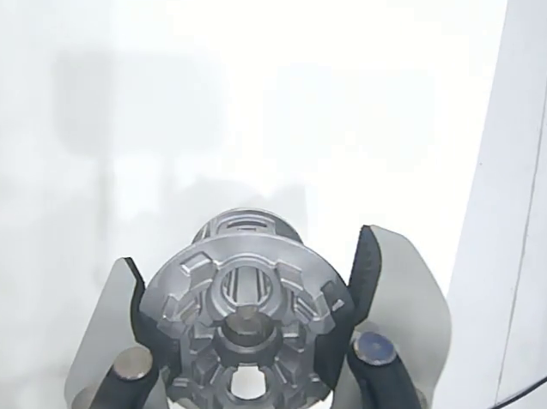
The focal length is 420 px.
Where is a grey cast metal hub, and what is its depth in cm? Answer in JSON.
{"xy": [247, 296], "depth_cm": 10.1}
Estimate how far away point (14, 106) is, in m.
0.171
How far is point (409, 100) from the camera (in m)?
0.187
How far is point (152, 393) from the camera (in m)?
0.083
